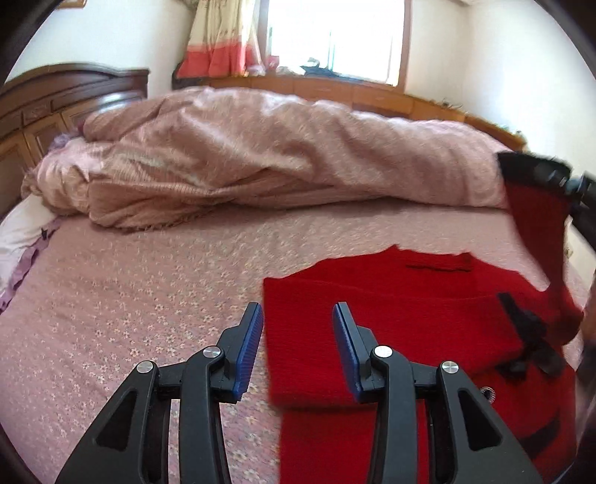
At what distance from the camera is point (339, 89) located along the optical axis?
164.9 centimetres

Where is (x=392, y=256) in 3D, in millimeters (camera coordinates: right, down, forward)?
(135, 9, 307)

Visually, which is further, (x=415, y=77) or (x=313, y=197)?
(x=415, y=77)

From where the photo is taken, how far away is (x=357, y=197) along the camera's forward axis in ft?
1.332

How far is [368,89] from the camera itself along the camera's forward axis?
5.321 feet

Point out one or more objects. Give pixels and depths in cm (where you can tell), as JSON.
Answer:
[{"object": "bright window", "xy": [335, 37]}, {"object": "rumpled pink quilt", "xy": [268, 156], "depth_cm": 33.2}, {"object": "black bow", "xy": [533, 343]}, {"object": "dark carved wooden headboard", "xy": [56, 101]}]

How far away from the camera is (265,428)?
0.148 meters

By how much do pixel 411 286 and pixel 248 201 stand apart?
28.8 cm

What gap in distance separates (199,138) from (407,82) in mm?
2581

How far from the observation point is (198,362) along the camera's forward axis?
6.8cm

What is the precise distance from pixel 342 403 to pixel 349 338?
0.113m

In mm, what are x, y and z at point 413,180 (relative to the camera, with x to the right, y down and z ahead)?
(221, -133, 386)

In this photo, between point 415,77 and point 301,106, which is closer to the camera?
point 301,106

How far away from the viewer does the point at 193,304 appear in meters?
0.248

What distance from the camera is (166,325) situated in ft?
0.721

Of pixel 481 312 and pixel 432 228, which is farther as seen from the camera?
pixel 432 228

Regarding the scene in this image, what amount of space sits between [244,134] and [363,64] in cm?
248.3

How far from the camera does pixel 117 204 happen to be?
1.062 ft
